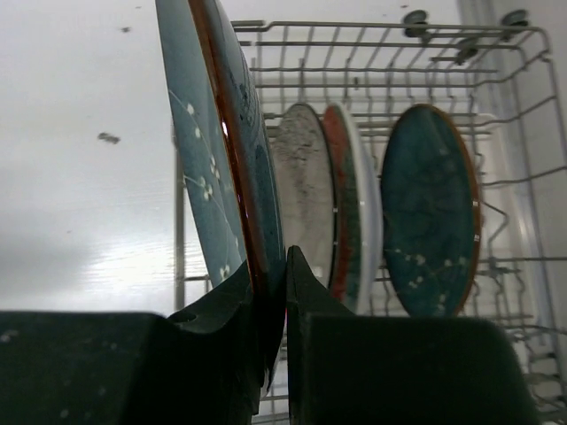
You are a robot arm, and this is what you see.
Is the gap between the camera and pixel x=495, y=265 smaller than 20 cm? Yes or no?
no
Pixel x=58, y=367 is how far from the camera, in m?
0.03 m
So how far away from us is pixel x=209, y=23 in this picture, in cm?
10 cm
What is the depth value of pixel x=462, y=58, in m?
0.46 m
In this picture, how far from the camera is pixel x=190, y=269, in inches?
17 in
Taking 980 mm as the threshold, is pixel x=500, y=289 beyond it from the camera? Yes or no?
no
